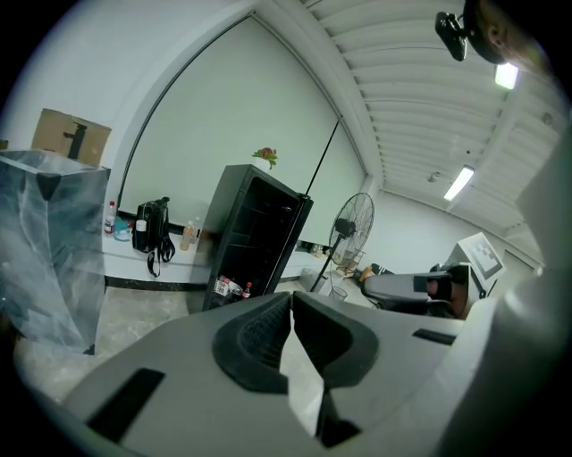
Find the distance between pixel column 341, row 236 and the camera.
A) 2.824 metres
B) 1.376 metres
B)

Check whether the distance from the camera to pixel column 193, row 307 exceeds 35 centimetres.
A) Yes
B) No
A)

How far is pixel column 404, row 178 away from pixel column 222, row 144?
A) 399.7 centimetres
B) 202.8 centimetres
A)

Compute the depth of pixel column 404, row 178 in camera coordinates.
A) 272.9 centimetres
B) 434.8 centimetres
A)

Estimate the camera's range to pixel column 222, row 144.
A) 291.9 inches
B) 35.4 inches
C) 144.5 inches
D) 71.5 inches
B)

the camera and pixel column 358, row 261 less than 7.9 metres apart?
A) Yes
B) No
A)

